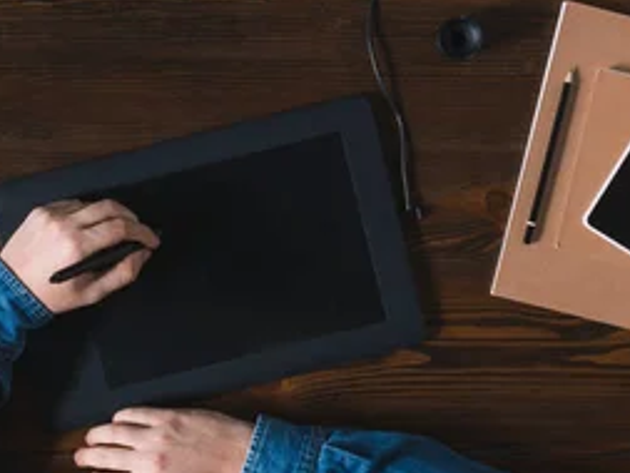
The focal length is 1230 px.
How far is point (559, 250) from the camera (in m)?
1.105
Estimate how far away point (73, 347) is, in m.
1.097
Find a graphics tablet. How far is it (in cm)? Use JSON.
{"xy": [227, 262], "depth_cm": 110.2}
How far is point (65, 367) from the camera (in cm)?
109.6
